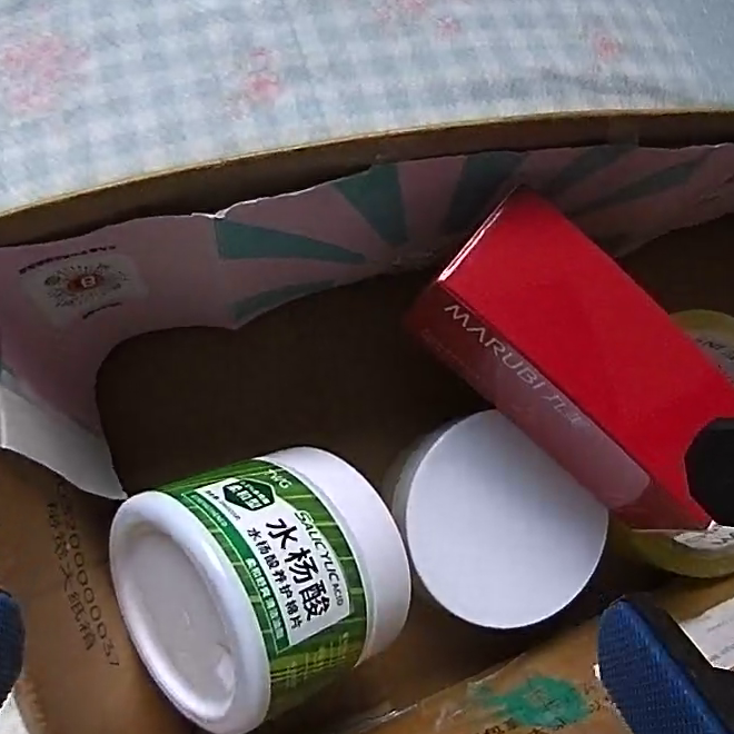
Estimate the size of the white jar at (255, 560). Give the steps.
Actual size ≈ 6.3 cm
Opposite edges: (224, 467), (302, 699)
Size in the image = √((302 - 224)² + (699 - 467)²) = 245 px
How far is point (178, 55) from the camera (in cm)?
25.1
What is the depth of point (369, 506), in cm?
18.0
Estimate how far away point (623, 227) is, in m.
0.221
